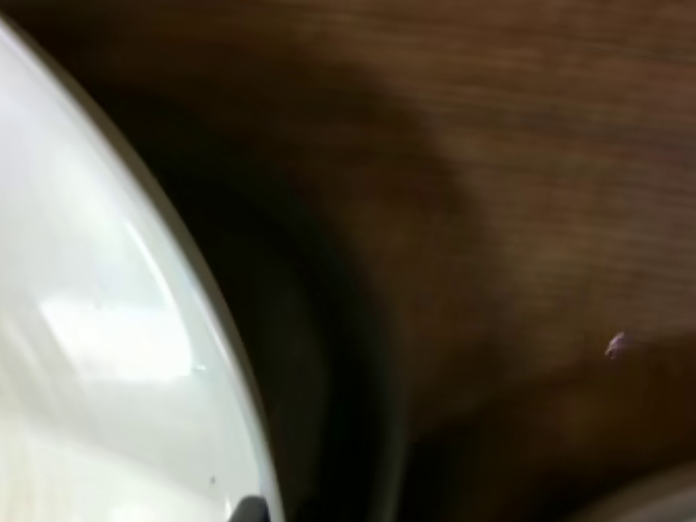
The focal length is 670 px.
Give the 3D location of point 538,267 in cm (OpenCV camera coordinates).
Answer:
(3.0, 0.1, 11.1)

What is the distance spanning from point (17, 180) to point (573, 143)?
84 mm

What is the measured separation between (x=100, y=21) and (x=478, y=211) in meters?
0.069

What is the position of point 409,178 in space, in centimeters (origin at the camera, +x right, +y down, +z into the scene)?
(1.0, -1.3, 11.0)

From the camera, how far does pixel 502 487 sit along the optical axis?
12.0 cm

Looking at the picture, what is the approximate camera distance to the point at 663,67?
4.08 inches

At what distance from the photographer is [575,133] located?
4.19 inches

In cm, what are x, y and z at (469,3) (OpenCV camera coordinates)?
(1.8, -3.9, 10.3)

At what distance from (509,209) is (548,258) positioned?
0.40 inches

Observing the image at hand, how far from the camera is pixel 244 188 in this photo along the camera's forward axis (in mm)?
112

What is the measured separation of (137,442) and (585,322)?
0.074 metres

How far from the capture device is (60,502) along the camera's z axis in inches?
4.22

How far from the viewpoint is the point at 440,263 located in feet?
0.368

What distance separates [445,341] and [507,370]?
0.037 feet

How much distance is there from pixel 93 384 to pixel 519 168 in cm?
7.5

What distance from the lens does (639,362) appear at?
113 millimetres

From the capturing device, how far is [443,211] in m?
0.110

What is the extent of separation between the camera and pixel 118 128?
11.0 cm
